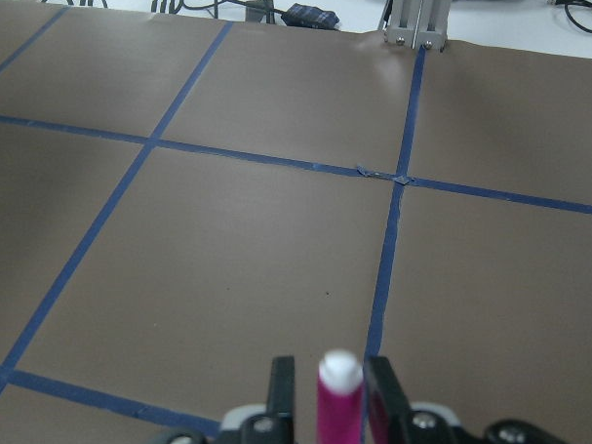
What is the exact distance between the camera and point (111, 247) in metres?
0.378

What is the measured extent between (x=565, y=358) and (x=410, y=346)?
0.105 metres

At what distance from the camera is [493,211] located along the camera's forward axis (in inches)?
15.33

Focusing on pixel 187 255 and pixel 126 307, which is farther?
pixel 187 255

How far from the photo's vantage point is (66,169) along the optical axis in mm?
436

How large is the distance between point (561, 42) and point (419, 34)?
30.4 cm

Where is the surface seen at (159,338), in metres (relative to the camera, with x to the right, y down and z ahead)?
(-0.098, 0.084, 0.327)

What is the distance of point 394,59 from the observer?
529 millimetres

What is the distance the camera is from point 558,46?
2.197ft

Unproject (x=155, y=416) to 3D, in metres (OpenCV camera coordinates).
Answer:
(-0.091, 0.126, 0.294)

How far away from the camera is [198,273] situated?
36.0cm

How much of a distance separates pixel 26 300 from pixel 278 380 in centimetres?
29.3

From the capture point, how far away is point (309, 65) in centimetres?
52.7

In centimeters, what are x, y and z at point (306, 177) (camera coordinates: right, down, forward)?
(1.0, -4.2, 42.0)

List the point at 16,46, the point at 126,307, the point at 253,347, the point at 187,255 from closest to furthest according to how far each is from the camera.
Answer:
the point at 253,347
the point at 126,307
the point at 187,255
the point at 16,46

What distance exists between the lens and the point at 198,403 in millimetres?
299

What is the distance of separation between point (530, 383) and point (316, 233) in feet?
0.613

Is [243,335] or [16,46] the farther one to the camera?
[16,46]

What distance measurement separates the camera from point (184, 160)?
43.8 centimetres

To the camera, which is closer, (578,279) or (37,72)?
(578,279)

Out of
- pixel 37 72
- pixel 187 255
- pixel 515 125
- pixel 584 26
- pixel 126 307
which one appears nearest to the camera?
pixel 126 307

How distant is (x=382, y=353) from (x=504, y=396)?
8.2 centimetres

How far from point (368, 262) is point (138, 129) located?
276 millimetres
